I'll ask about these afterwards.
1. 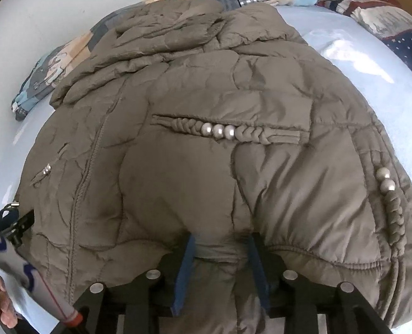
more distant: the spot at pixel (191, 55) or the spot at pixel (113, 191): The spot at pixel (191, 55).
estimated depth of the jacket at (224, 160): 132 mm.
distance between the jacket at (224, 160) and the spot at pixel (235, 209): 35 mm.
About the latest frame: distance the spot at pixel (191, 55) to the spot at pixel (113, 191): 199 mm.
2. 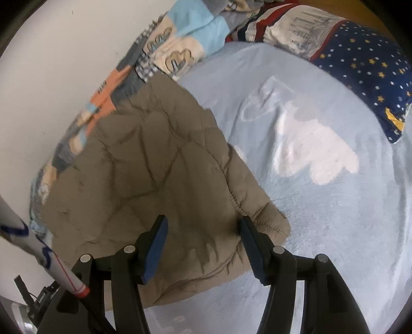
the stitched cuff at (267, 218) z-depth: 122 mm.
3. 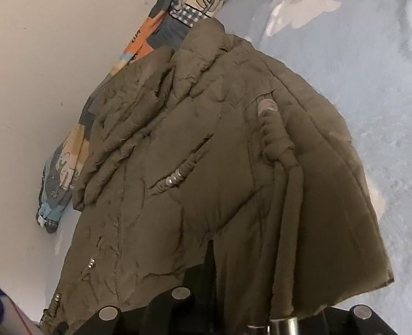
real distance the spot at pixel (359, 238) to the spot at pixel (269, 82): 154 mm.
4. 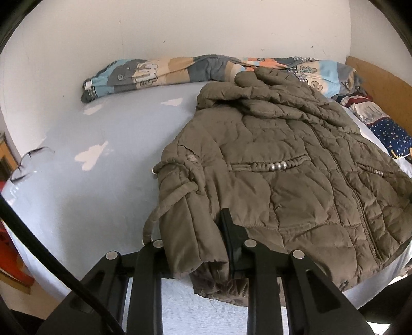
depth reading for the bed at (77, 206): 187 mm.
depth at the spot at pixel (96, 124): 396 mm.
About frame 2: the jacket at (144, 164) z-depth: 160 mm.
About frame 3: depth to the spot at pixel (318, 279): 67 mm.
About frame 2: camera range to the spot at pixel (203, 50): 344 mm.
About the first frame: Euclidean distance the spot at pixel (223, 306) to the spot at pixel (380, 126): 175 mm.
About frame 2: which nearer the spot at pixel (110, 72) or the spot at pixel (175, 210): The spot at pixel (175, 210).
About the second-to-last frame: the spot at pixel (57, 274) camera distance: 688 mm.
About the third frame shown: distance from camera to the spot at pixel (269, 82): 187 mm.
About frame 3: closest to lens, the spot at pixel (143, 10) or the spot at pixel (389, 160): The spot at pixel (389, 160).
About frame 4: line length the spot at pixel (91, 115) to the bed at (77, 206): 450 mm.
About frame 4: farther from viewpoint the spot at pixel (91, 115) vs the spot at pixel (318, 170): The spot at pixel (91, 115).
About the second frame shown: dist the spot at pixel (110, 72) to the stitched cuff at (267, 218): 980 mm.
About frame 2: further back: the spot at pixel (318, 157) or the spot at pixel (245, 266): The spot at pixel (318, 157).
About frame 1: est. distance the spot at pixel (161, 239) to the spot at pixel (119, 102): 179 mm.
